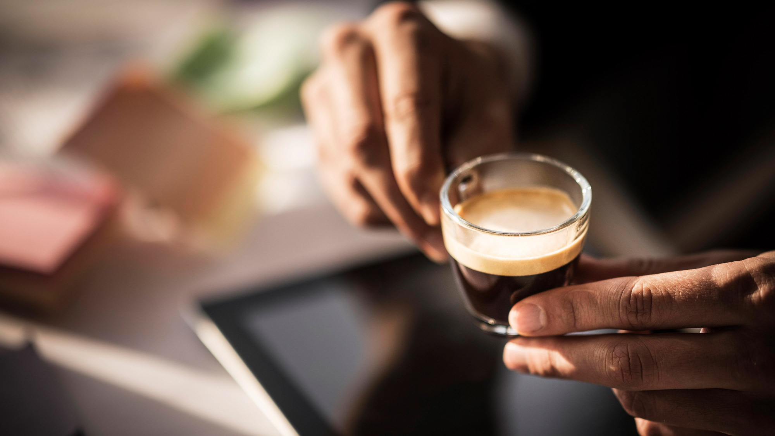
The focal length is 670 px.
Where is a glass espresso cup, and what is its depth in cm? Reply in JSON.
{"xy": [512, 230], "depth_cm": 26.6}
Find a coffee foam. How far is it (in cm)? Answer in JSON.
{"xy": [514, 221], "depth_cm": 27.1}
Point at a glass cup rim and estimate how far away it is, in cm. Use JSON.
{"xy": [517, 157], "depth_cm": 27.5}
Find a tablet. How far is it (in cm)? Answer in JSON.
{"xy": [388, 359], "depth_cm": 32.3}
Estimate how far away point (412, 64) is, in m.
0.30
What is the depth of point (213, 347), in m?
0.33
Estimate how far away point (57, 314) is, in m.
0.35
